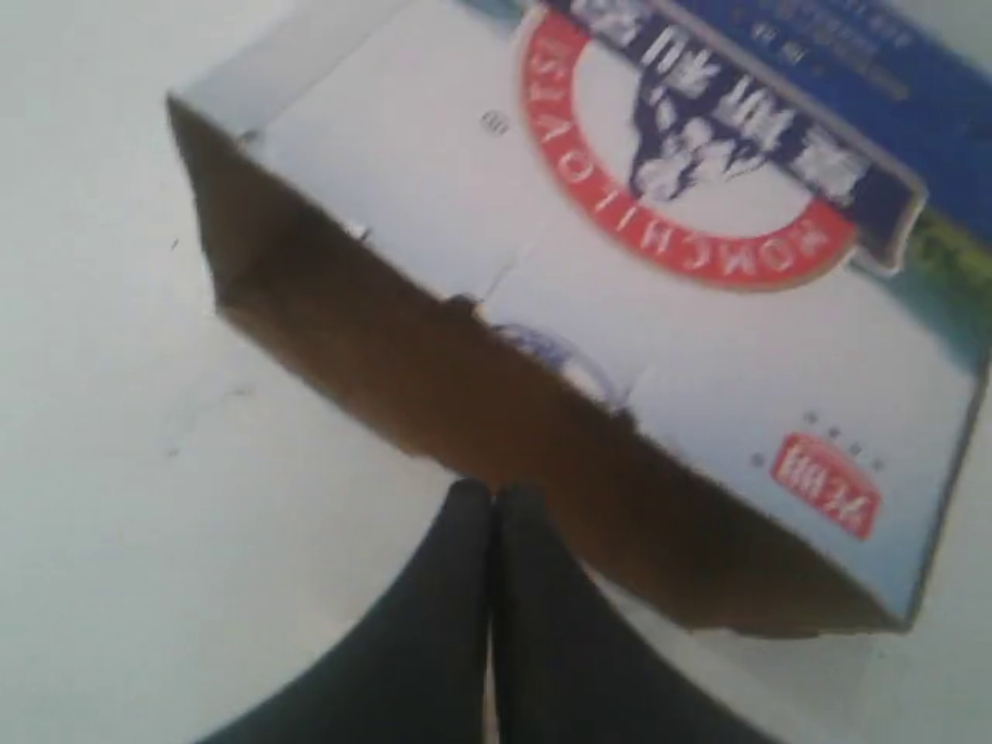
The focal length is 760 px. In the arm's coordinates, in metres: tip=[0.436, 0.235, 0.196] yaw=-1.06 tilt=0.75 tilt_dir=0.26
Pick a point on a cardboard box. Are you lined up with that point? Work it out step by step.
Cardboard box: pixel (718, 216)
Going straight down, the gripper lands at: (434, 567)
Error right in the image ~ 0.084 m
Error up in the image ~ 0.104 m
Image right, in the arm's axes = (cos(yaw), sin(yaw)) = (cos(-1.06), sin(-1.06)) = (0.489, -0.872)
Image up, in the arm's axes = (-sin(yaw), cos(yaw)) = (0.872, 0.489)
Move = error right * image right + error up * image up = 0.084 * (0.489, -0.872) + 0.104 * (0.872, 0.489) = (0.132, -0.022) m
Target = tip + move = (0.436, 0.235) + (0.132, -0.022) = (0.568, 0.213) m
Distance to move = sqrt(0.132**2 + (-0.022)**2) = 0.134 m
Lined up (within 0.02 m)? 0.134 >= 0.02, so no
